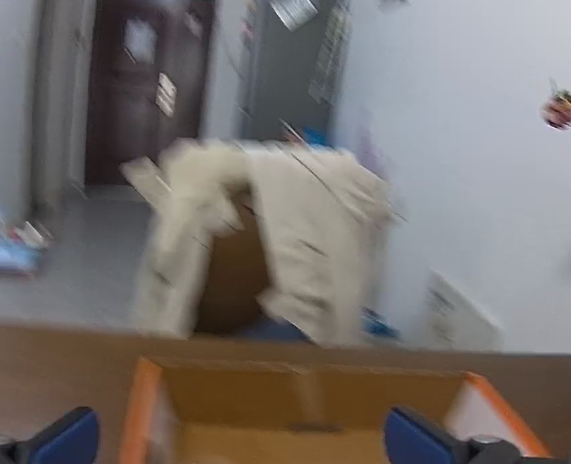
Q: Check which of the surface at [460, 354] and the surface at [422, 227] is farther from the camera.
A: surface at [422, 227]
Q: Looking at this photo, what's the depth of the surface at [77, 242] in meters? Digits only.
A: 3.10
Q: Estimate the distance from the camera to the surface at [543, 184]. Give it in meters. Digits only.
A: 1.06
Q: How far back from the lens is the surface at [148, 29] in meters? Digits only.
A: 4.20
Q: From the camera's point of view, is the surface at [410, 375] more than 0.2 meters away? Return a boolean.
A: true
Q: Not the pixel distance, the real one: how far is the surface at [77, 242] from the surface at [84, 297] in meters? Digits only.
A: 0.89
